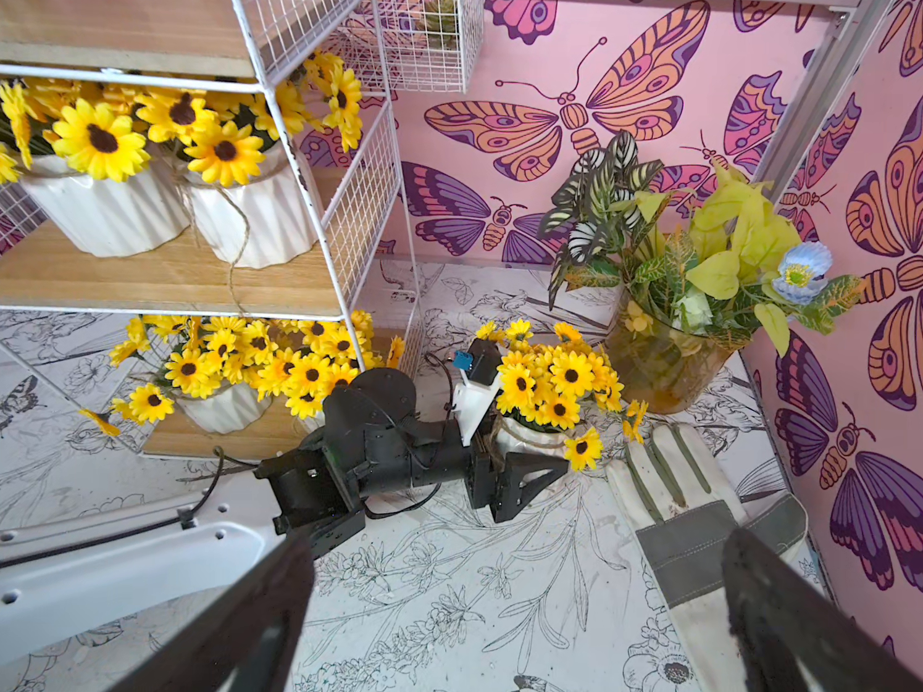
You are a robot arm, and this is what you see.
How much lateral travel brings the tool tip in line with the shelved pot at pixel (118, 219)? 31.1 centimetres to the left.
Along the gripper's pointing direction, how far is the fingertip plane from the shelved pot at pixel (118, 219)? 25.3 centimetres.
In the gripper frame, what's the up/down move from the current aim to the shelved pot at pixel (118, 219)? 0.9 centimetres up.
